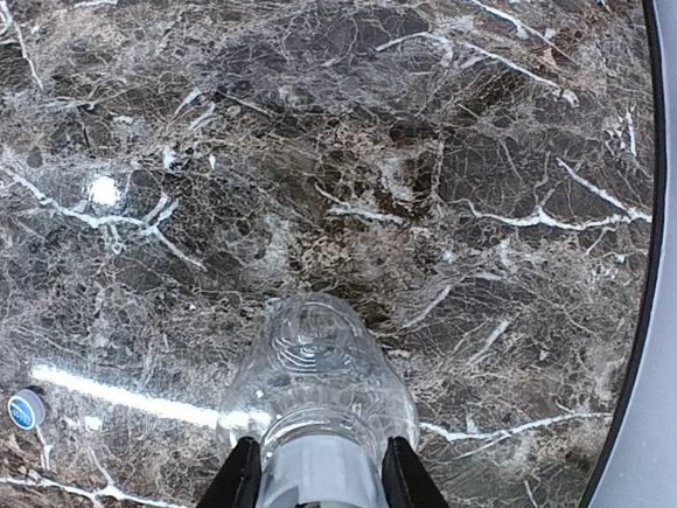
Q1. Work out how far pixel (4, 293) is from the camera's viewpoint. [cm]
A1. Pixel (4, 293) sits about 23.6 centimetres away.

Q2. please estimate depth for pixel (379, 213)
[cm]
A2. About 25.7 centimetres.

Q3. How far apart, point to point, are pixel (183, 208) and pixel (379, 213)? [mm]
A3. Looks like 128 millimetres.

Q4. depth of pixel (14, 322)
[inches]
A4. 9.4 inches or so.

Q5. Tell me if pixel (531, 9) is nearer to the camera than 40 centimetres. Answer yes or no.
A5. Yes.

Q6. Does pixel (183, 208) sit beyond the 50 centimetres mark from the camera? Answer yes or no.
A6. No.

